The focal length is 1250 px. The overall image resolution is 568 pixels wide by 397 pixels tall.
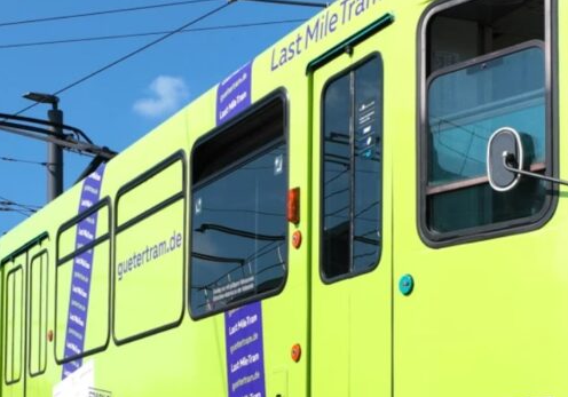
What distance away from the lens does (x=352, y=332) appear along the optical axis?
5.67 m

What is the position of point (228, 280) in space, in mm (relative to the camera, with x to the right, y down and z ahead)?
(-312, 463, 7052)

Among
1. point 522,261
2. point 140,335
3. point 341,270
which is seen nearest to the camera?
point 522,261

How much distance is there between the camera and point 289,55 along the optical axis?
660cm

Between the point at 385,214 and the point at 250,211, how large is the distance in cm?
150

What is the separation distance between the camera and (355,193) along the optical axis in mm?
5830

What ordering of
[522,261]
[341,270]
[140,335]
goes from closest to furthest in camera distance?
[522,261], [341,270], [140,335]

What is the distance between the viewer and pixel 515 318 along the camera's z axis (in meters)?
4.77

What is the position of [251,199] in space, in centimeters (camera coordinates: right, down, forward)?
(-18, 1, 686)

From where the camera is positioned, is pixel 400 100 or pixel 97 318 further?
pixel 97 318

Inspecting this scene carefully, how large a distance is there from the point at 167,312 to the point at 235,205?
111cm

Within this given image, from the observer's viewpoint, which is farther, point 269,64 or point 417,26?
point 269,64

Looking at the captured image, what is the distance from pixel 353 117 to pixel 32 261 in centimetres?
582

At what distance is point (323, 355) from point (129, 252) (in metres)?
3.00

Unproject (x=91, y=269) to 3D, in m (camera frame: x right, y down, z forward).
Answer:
(-1.44, 0.53, 9.37)

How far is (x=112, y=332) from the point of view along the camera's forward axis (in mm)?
8771

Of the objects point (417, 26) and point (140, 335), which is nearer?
point (417, 26)

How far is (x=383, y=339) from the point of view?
17.8 feet

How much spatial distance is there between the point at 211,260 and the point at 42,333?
3.61 metres

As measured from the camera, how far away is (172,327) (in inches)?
304

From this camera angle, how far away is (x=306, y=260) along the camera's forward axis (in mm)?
6101

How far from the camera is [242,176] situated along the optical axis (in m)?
7.01

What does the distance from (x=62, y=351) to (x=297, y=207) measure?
4.21 metres
